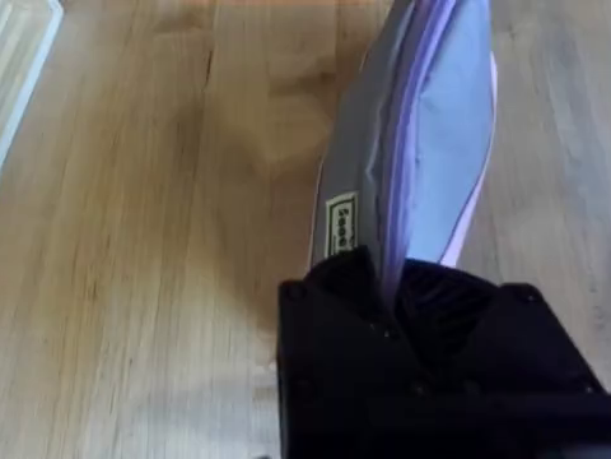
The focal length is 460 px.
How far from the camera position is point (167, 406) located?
0.818ft

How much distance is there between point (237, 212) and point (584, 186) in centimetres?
20.9

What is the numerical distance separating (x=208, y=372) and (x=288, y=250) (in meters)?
0.084

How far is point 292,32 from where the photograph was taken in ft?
1.122

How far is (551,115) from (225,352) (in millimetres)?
251

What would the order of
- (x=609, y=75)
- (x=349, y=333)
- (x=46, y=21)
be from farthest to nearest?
(x=46, y=21), (x=609, y=75), (x=349, y=333)

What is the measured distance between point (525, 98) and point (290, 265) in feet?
0.618

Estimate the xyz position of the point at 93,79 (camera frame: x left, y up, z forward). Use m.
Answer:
(0.157, 0.111, 0.333)

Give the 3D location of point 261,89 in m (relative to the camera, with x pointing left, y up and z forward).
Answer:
(0.031, 0.098, 0.324)

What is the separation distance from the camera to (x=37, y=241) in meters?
0.287

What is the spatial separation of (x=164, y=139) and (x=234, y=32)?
3.97 inches

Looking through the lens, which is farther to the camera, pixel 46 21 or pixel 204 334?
pixel 46 21

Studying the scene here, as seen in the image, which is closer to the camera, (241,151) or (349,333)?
(349,333)

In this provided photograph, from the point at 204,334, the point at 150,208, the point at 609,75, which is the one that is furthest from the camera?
the point at 609,75

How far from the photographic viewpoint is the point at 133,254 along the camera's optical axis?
28.2 centimetres

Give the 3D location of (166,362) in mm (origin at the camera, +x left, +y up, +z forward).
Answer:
(79, -76, 258)

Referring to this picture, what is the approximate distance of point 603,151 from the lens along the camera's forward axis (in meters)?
0.299

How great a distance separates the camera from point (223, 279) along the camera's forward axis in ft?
0.901

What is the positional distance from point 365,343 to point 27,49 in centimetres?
34.9

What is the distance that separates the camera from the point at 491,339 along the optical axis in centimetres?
12.1

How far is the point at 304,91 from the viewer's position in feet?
1.058

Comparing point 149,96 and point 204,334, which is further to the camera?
point 149,96

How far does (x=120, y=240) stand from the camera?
11.23 inches
